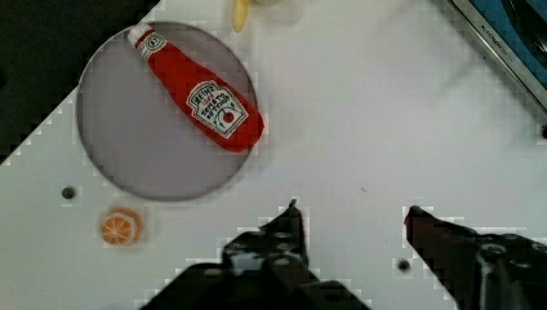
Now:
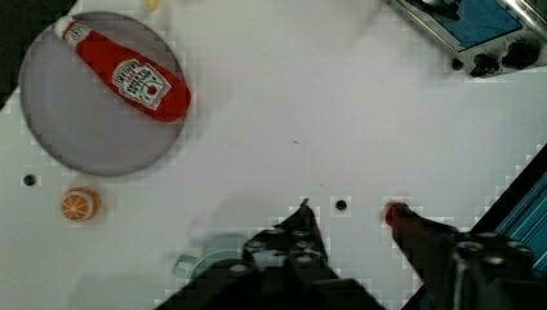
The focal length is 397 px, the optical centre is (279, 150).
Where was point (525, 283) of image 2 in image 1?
on the gripper
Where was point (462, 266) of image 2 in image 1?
on the gripper
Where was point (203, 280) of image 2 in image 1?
on the gripper
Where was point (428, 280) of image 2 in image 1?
on the gripper
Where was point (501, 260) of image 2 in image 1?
on the gripper
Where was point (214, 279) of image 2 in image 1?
on the gripper
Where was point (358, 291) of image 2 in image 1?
on the gripper
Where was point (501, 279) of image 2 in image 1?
on the gripper
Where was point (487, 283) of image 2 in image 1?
on the gripper
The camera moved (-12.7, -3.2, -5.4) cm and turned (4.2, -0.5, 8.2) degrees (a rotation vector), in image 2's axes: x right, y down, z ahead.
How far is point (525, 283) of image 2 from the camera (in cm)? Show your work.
Match in image 1: it moves with the camera, so can't triangulate
Depth by eye: about 8.9 cm
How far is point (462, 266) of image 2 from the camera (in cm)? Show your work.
Match in image 1: it moves with the camera, so can't triangulate
Depth by eye: about 11.7 cm
